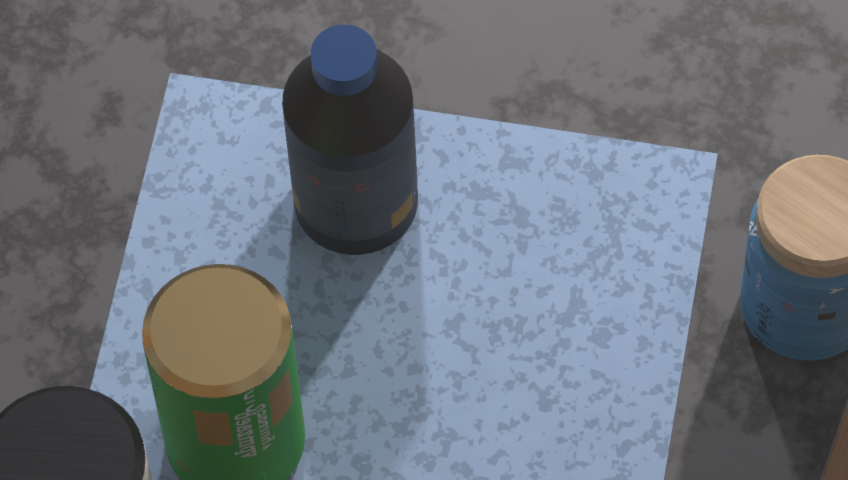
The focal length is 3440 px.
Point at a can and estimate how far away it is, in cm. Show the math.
Pixel: (224, 375)
Edges: (151, 384), (296, 365)
Span in the image = √((296 - 151)² + (384 - 365)²) = 146 px
Actual span ≈ 6.5 cm
Distance = focal length · actual span / span in the image = 3440 · 6.5 / 146 = 153.2 cm
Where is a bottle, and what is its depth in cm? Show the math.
Pixel: (351, 143)
Edges: (287, 143), (414, 135)
Span in the image = √((414 - 287)² + (143 - 135)²) = 127 px
Actual span ≈ 5.9 cm
Distance = focal length · actual span / span in the image = 3440 · 5.9 / 127 = 159.8 cm
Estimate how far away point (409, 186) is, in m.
1.643
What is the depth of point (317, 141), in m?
1.583
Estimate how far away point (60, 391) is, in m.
1.517
